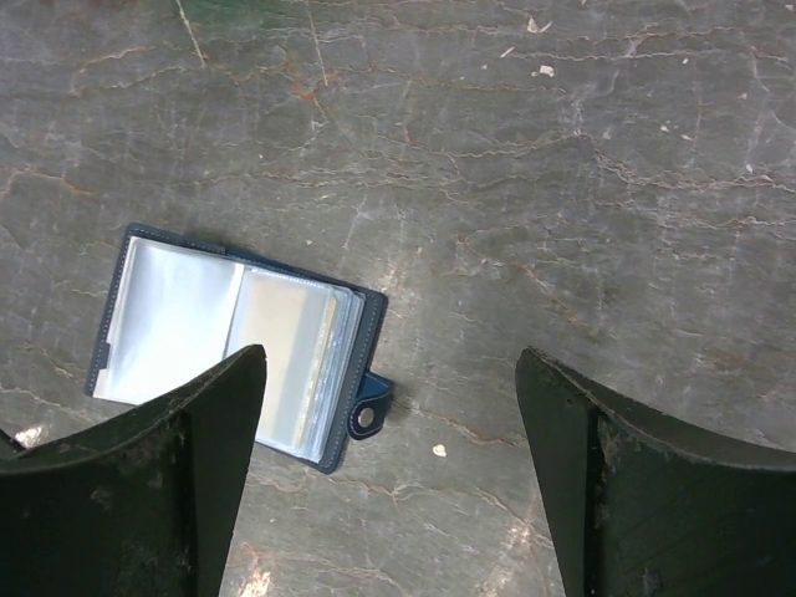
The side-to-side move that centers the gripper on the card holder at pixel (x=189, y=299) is 11 centimeters left.
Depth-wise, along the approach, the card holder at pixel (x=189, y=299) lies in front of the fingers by 9 centimeters.
